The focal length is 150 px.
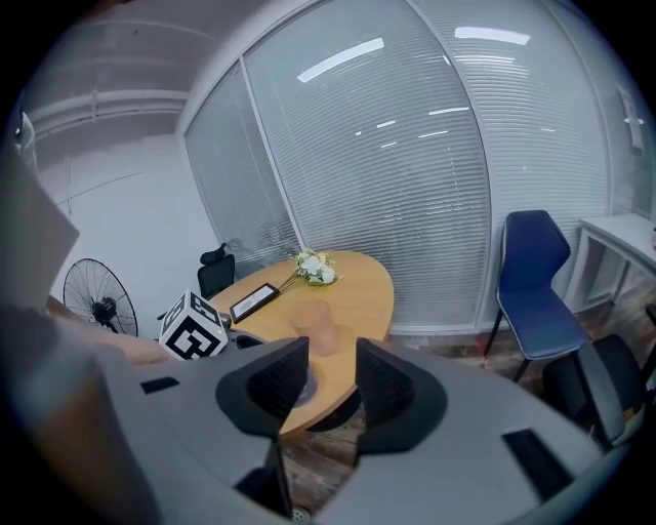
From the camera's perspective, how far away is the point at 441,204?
609 mm

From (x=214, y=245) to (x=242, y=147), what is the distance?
107.0 cm

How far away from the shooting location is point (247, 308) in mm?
537

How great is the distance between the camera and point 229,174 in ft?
3.417

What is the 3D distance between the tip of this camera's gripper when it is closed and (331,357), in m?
0.219

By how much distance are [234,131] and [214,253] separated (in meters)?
1.080

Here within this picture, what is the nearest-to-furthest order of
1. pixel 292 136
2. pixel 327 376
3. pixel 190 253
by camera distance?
pixel 327 376 → pixel 292 136 → pixel 190 253

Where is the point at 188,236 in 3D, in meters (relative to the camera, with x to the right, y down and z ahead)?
(-1.460, -0.272, 1.256)

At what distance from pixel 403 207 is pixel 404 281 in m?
0.425

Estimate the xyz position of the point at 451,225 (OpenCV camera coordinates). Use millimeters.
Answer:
(588, -182, 625)

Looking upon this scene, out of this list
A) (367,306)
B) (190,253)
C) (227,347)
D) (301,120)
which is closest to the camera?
(227,347)

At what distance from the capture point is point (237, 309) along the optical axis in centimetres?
55.2

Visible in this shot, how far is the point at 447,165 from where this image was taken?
20.54 inches

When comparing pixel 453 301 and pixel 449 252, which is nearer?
pixel 449 252

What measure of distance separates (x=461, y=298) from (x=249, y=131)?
5.742 feet

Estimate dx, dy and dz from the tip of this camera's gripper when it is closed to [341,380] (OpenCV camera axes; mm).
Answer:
(28, 149, 120)

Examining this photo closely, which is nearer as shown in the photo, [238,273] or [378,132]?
[378,132]

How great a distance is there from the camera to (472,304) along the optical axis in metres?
0.729

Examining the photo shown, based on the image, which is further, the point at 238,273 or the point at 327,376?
the point at 238,273

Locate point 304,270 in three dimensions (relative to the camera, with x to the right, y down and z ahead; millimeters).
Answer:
(-96, 29, 590)

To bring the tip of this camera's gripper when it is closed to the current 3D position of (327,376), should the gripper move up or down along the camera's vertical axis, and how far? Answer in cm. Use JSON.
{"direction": "down", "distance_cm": 15.1}

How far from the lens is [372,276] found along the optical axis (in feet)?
1.701

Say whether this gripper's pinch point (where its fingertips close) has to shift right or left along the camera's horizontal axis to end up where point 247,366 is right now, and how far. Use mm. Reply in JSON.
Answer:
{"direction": "left", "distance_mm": 32}

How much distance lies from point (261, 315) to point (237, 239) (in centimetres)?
114.1

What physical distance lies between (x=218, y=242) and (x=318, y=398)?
5.979 ft

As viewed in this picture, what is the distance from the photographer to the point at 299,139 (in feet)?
2.401

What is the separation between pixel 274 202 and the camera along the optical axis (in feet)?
3.261
